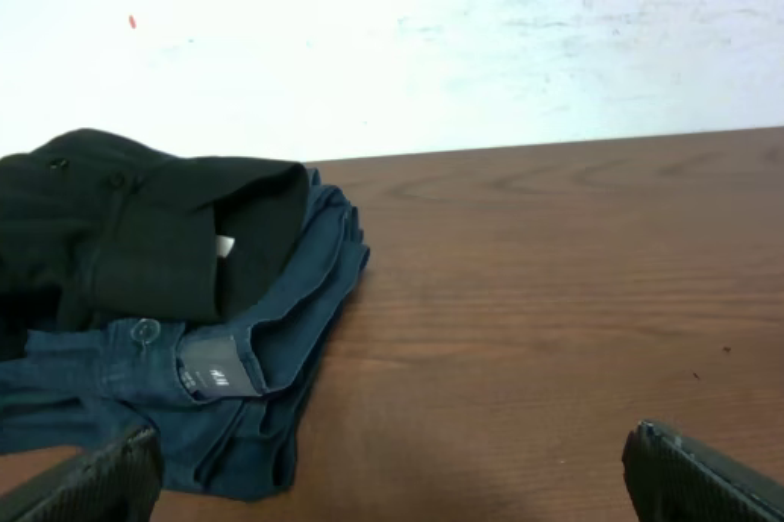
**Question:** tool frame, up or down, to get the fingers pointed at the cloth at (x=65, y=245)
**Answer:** down

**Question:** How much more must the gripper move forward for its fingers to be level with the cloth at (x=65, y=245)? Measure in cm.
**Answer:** 17.3

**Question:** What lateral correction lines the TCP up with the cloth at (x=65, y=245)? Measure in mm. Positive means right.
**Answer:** -177

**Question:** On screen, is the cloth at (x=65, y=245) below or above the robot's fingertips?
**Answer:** above

